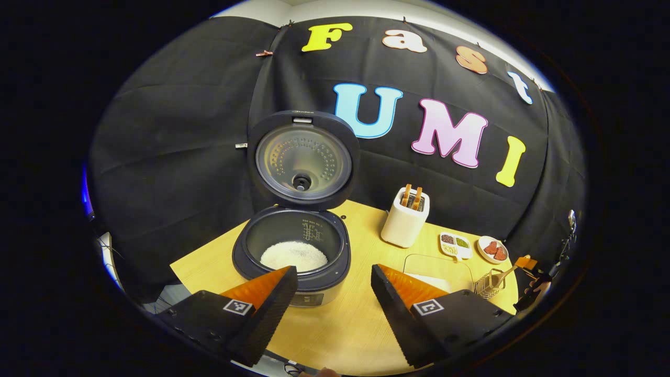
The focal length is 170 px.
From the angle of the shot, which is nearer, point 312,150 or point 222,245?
point 312,150

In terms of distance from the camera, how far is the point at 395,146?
68.7cm

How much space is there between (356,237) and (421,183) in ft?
1.402

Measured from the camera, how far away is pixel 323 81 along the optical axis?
2.206ft

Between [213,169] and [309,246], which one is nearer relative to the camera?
[309,246]

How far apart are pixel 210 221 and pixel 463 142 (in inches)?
53.53

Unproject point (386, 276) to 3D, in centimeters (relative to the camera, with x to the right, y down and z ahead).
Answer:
(4.2, 7.8, 11.4)

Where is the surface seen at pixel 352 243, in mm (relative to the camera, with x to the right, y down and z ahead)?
(61, 193, 521)

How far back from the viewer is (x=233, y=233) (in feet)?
1.526

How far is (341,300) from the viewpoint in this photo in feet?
1.021

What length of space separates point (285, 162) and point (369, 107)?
0.553 meters

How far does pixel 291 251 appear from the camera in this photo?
38.3 centimetres

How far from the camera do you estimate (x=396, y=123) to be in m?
0.647

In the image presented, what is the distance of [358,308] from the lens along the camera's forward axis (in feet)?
0.953

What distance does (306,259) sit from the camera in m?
0.367

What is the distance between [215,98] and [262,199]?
2.412 feet

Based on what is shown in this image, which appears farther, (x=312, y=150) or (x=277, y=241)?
(x=277, y=241)

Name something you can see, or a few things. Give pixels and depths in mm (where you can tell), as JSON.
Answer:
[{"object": "dark rice cooker", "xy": [291, 262], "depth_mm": 350}, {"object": "spoon", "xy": [510, 271]}, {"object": "clear box", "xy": [437, 269]}, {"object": "holder", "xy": [489, 283]}]
